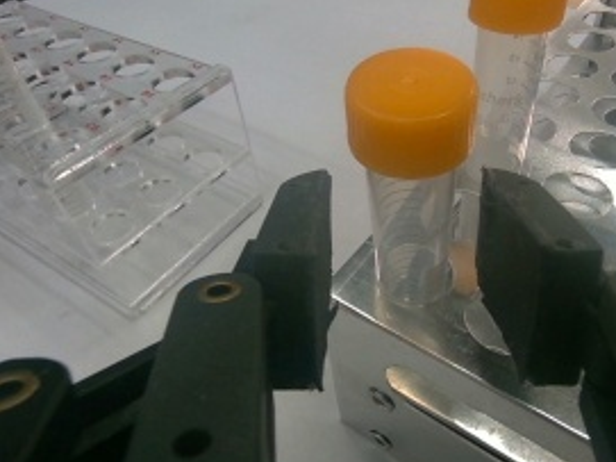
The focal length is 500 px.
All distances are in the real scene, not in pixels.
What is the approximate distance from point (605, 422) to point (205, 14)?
1.374 feet

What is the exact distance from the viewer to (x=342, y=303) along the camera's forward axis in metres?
0.114

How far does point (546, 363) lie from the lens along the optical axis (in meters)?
0.075

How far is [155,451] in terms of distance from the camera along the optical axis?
0.164ft

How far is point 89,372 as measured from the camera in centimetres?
19.5

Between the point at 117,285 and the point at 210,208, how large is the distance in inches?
1.99

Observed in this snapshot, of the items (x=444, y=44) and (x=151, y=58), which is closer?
(x=151, y=58)

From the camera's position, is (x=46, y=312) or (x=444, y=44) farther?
(x=444, y=44)

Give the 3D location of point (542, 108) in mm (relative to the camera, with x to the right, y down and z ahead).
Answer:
(78, -41, 156)

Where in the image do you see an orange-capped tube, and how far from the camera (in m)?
[412, 171], 0.076 m

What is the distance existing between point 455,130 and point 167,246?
0.174 m

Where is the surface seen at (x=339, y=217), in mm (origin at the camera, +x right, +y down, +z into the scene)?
(16, -7, 235)

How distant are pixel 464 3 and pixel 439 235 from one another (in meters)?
0.362

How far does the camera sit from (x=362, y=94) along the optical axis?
75 mm

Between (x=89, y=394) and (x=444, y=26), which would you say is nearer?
(x=89, y=394)

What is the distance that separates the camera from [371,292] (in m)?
0.114

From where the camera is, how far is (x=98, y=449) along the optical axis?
0.067m

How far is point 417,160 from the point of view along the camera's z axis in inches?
2.90
